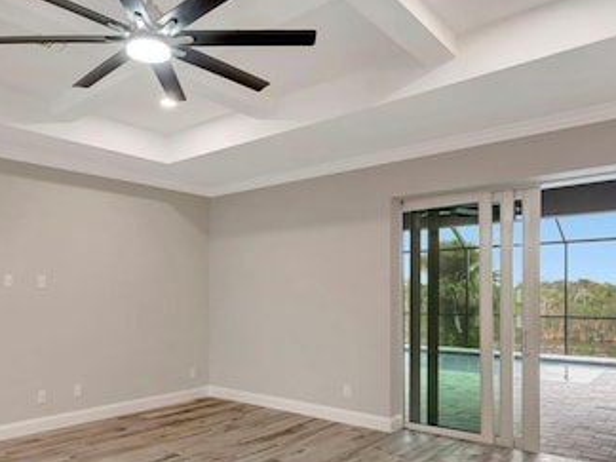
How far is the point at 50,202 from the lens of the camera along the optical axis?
4.70 meters

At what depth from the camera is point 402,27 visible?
3200 mm

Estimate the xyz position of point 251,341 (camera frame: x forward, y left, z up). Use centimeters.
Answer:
(591, 76, -142)

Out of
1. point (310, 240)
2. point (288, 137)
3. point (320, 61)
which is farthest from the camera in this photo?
point (310, 240)

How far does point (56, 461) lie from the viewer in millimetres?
3472

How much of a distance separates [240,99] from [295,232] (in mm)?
2025

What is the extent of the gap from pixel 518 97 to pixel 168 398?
15.5 feet

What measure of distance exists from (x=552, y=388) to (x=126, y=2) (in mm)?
7824

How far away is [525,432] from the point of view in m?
4.43

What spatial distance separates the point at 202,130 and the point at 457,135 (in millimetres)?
2438

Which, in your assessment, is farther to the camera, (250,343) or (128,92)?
(250,343)

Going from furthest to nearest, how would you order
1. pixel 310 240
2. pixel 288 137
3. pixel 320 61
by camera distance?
pixel 310 240 > pixel 288 137 > pixel 320 61

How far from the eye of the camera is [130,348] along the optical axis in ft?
17.2

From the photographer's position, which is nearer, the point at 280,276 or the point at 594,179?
the point at 594,179

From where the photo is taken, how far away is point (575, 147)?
4.36m

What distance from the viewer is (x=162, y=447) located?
13.0 feet

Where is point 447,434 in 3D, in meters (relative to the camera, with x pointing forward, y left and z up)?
(4.75, -1.31, -2.02)

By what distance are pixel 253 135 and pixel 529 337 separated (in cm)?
306

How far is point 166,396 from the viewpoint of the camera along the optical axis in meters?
5.54

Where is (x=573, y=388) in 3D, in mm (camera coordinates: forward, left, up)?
(7743, -3865, -2443)

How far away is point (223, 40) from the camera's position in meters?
2.52

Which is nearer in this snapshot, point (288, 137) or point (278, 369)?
point (288, 137)

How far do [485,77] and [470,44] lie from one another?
0.25 meters
